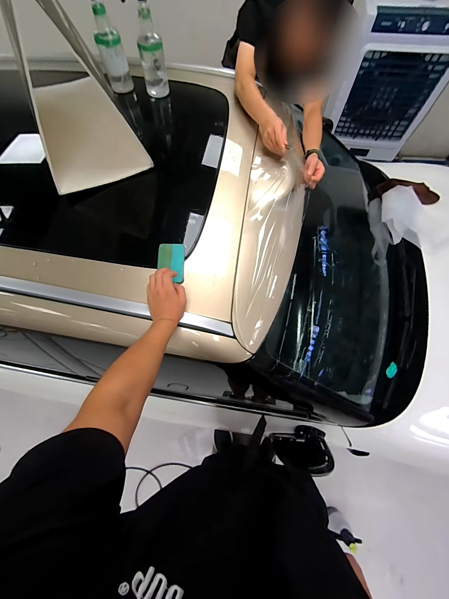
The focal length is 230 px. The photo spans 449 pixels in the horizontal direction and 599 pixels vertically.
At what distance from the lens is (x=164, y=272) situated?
0.586 meters

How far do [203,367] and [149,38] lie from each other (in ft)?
7.149

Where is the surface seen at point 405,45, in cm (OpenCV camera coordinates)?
(132.7, -186.3, 171.4)

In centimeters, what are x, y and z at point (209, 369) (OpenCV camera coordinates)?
(-14.9, 69.4, 232.6)

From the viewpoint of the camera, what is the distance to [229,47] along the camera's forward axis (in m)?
1.388

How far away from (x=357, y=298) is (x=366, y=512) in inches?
70.54

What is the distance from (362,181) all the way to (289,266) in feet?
4.028

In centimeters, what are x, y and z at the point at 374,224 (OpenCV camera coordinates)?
(85.9, -43.1, 133.7)

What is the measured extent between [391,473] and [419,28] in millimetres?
3217

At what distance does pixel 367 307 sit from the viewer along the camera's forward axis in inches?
79.49

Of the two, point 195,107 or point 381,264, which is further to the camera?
point 381,264

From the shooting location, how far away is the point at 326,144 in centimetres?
142.9

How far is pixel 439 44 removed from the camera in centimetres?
166.2

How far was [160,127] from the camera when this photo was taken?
3.394ft

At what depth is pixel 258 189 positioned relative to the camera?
0.791 meters

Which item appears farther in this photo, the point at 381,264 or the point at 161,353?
the point at 381,264

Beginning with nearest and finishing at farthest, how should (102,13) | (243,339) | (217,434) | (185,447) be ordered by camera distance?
(243,339) → (102,13) → (217,434) → (185,447)

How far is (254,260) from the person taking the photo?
0.715 m

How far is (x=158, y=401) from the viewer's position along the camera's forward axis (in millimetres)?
1835

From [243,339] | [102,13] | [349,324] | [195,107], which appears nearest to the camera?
[243,339]

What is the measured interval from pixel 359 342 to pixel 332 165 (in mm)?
1354

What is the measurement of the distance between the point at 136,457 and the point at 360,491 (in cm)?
175.0
